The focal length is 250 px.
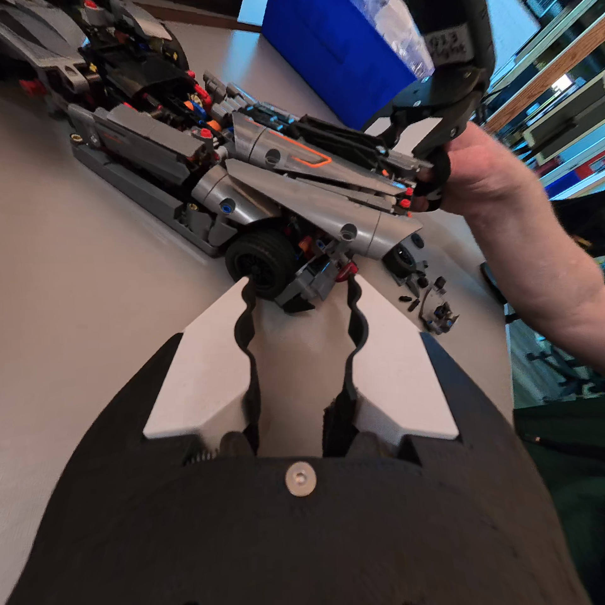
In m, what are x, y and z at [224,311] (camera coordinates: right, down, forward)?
(-0.031, 0.004, 0.102)

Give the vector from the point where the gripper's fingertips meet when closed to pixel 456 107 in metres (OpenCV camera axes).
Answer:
(0.126, -0.145, 0.057)

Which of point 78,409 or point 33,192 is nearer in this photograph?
point 78,409

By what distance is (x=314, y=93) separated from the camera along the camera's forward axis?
1.287 feet

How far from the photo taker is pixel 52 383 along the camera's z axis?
0.110 metres

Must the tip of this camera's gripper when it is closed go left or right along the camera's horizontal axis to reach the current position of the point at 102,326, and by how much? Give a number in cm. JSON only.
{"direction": "left", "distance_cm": 10.1}

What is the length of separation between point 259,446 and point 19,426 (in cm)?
10.2

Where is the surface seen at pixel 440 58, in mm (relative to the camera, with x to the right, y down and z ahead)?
(124, -220, 229)

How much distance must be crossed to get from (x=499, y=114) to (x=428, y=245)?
3.929m

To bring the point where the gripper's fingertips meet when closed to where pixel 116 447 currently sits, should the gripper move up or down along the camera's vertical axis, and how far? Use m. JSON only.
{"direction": "down", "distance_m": 0.048}

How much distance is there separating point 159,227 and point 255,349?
4.02 inches

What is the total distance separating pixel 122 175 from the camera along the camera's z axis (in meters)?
0.151

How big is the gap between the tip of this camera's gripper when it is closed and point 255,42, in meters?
0.417

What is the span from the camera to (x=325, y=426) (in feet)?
0.554

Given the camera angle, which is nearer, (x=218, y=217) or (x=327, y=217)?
(x=327, y=217)

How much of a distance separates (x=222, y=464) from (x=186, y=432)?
0.015 metres

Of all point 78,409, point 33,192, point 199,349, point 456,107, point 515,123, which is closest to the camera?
point 199,349

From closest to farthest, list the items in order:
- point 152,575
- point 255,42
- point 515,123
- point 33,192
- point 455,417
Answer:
point 152,575
point 455,417
point 33,192
point 255,42
point 515,123

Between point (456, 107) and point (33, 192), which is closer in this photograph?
point (33, 192)

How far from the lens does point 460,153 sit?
24.0 cm

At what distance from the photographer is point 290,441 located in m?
0.152

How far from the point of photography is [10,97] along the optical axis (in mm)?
153

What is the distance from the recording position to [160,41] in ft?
0.551

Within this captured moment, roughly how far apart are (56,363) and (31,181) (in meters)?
0.105

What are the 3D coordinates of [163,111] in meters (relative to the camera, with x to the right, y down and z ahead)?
(-0.086, -0.117, 0.156)

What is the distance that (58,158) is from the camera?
152mm

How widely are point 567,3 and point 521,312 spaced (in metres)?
6.460
